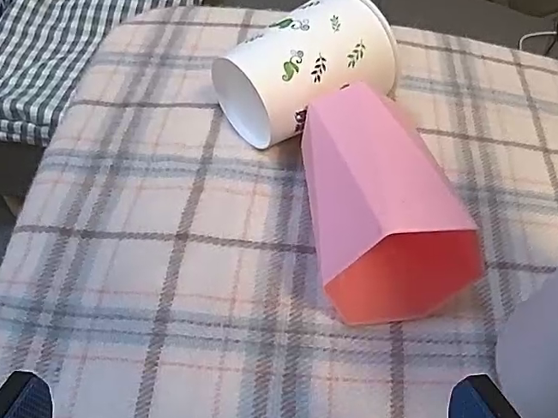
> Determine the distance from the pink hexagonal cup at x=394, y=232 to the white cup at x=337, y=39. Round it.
roughly 5 inches
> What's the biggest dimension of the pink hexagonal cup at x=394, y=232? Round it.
I make the pink hexagonal cup at x=394, y=232 about 4 inches.
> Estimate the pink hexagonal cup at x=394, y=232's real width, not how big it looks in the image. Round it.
Just about 2 inches.
